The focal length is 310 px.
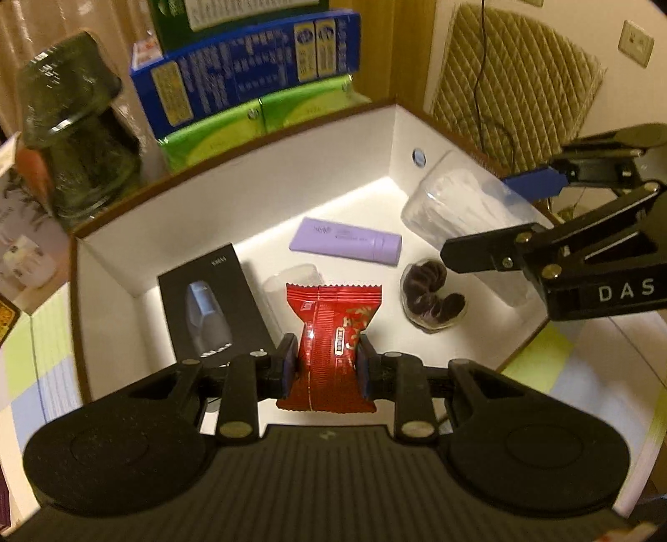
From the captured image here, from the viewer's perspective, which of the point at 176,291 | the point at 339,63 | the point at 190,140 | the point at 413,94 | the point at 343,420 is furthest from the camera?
the point at 413,94

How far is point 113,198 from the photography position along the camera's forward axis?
0.276 meters

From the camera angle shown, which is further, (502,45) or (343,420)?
(502,45)

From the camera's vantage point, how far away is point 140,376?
217mm

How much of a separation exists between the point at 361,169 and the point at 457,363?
288 millimetres

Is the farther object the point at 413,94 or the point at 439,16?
the point at 413,94

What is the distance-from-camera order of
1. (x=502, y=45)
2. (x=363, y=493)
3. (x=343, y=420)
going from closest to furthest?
(x=363, y=493), (x=343, y=420), (x=502, y=45)

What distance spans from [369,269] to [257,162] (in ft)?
0.485

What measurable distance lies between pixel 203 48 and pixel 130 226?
0.643 feet

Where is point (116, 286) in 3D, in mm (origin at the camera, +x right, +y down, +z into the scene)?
(-208, 21, 255)

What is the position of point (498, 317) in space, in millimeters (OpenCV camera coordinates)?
(168, 51, 267)

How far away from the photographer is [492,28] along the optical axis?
520 millimetres

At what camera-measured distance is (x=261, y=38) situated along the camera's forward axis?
268 mm

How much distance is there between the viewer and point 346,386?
0.428 ft

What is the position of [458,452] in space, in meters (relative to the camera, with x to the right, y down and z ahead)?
(0.026, 0.037, 0.049)

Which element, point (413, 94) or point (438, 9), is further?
point (413, 94)

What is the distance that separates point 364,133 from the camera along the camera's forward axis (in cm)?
30.2

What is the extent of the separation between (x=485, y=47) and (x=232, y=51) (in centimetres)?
67.0

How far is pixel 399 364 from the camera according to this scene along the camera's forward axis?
93mm

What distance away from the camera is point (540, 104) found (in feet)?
1.806

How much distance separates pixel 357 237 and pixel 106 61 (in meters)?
0.328

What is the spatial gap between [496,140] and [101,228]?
87.8cm

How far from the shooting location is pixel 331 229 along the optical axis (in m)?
0.313
